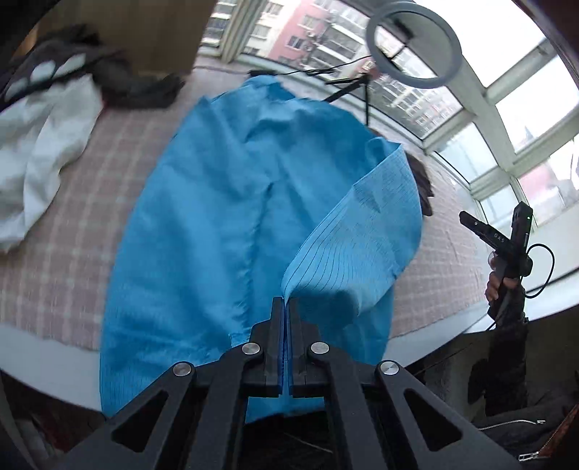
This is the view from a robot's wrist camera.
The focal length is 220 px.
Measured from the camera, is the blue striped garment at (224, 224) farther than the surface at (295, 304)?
yes

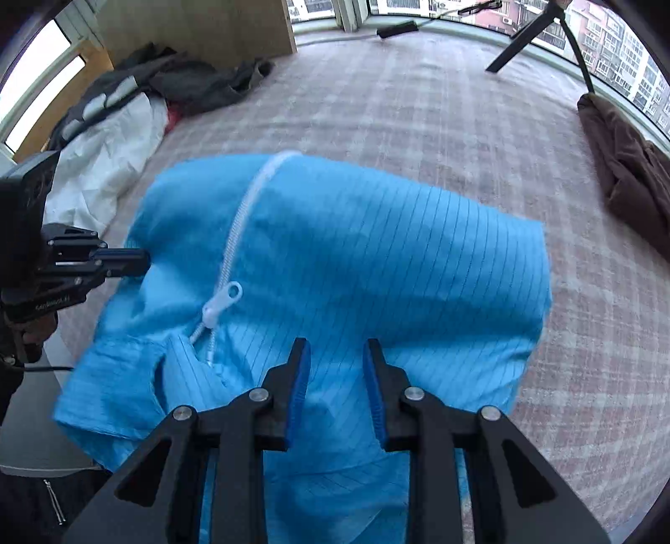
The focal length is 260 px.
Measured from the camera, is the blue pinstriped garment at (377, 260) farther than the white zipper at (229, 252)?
no

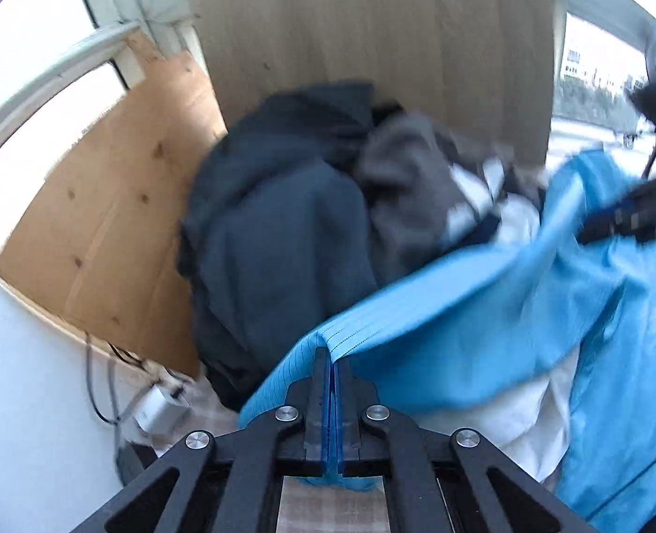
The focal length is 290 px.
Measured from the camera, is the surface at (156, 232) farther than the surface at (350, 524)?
yes

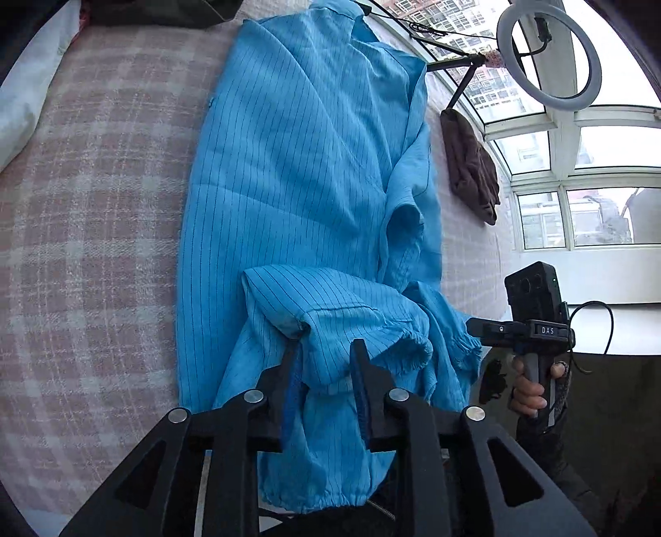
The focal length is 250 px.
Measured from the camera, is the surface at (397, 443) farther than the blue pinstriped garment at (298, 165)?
no

